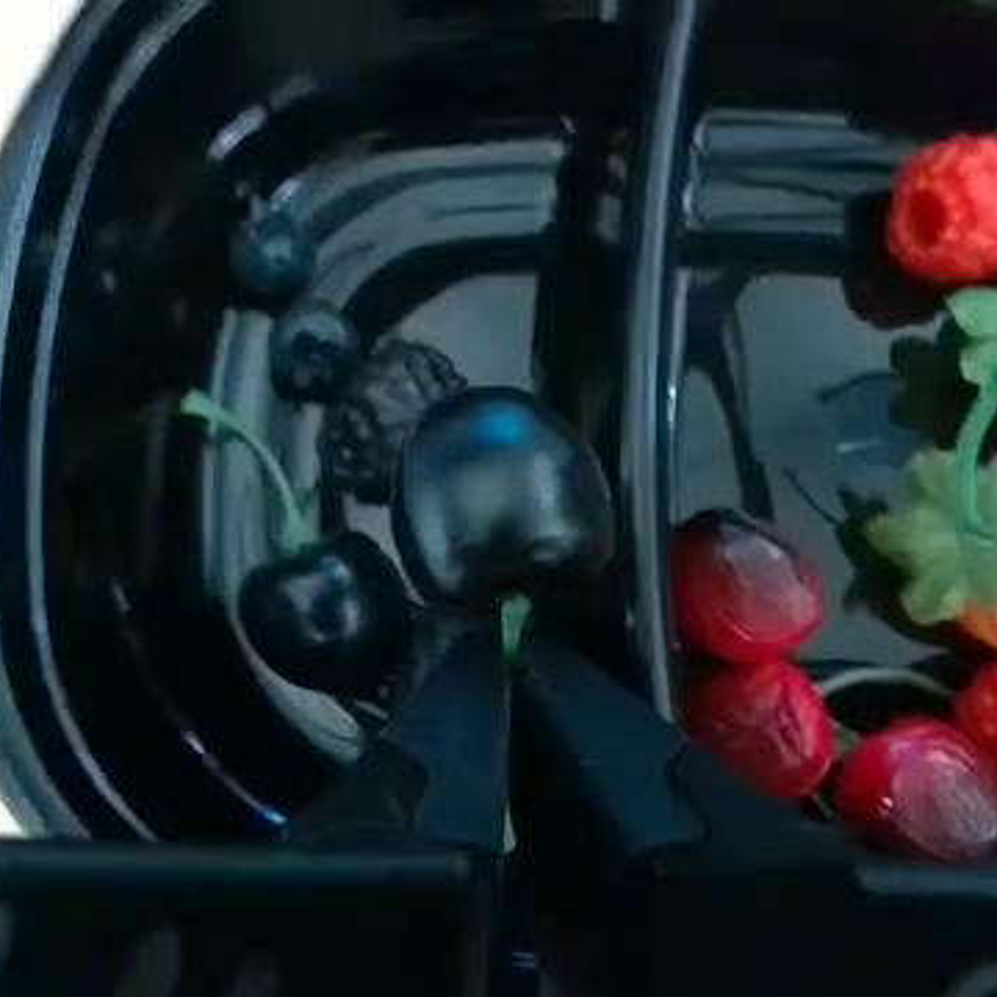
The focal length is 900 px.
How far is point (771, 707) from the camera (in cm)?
12.8
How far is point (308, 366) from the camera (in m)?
0.148
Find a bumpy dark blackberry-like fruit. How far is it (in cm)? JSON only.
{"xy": [405, 378], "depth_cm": 14.7}
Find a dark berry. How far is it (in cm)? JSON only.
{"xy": [311, 347], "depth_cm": 14.8}
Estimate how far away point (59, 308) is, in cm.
11.9
